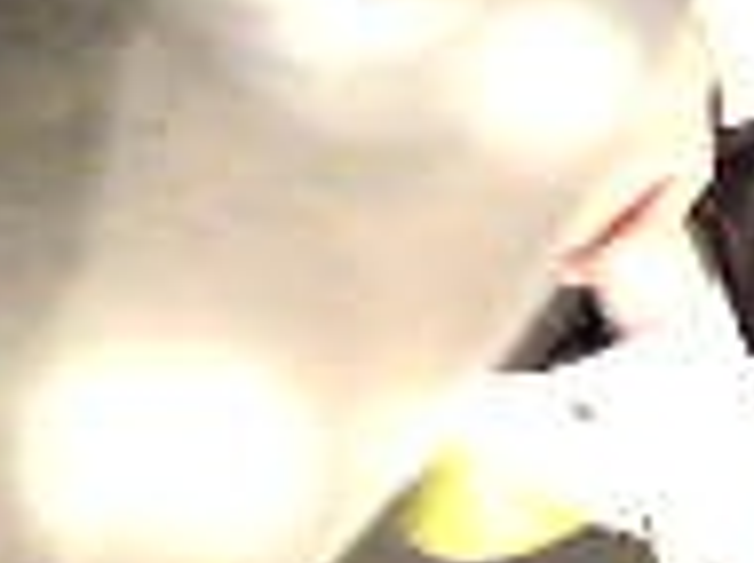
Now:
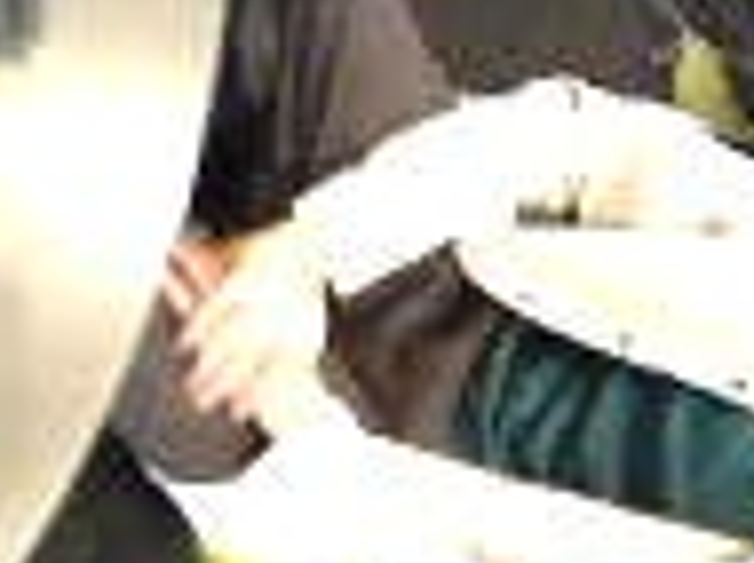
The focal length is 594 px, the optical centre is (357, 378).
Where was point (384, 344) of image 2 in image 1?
[753, 209]
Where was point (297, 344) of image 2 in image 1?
[677, 192]
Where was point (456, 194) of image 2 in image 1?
out of view
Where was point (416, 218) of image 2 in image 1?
out of view
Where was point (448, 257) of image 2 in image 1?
out of view
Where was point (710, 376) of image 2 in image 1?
out of view
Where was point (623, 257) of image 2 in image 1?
out of view
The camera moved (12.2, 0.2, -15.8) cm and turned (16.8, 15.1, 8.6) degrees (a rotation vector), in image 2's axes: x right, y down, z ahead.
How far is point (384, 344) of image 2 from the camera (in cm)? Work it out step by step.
In image 1: (753, 209)
Lens distortion: too large to triangulate
Depth ≈ 56.5 cm
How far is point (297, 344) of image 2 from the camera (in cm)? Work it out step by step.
In image 1: (677, 192)
Lens distortion: too large to triangulate
Depth ≈ 46.9 cm
